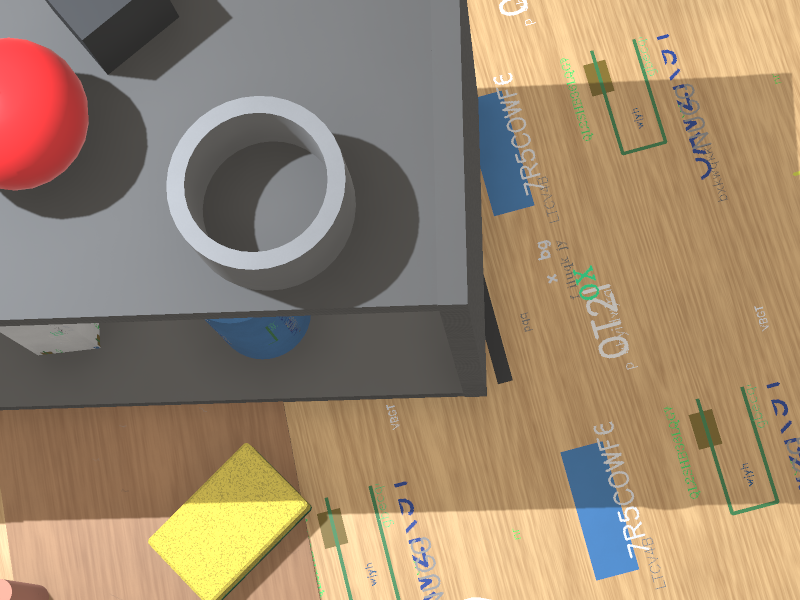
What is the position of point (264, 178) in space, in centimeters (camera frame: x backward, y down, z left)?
(-89.3, -6.7, 7.5)

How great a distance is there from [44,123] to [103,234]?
0.079m

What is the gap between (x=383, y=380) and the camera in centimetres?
115.8

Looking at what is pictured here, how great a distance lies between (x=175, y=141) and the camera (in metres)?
0.902

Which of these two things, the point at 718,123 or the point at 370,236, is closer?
the point at 370,236

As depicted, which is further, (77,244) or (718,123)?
(718,123)

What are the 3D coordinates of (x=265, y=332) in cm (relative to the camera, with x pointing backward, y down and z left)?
(-108.6, 2.2, 9.1)

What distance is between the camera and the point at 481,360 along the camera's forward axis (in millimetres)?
1068

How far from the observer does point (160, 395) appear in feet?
3.839

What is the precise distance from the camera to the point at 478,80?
1.220 metres

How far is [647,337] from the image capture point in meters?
1.165

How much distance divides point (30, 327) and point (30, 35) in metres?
0.246

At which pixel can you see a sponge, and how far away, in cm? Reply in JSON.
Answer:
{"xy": [229, 524], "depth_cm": 113.3}

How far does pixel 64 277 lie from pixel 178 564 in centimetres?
31.3

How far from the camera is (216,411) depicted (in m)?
1.178

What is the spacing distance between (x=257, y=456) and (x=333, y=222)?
0.350 m

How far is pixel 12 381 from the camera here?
118.2 cm
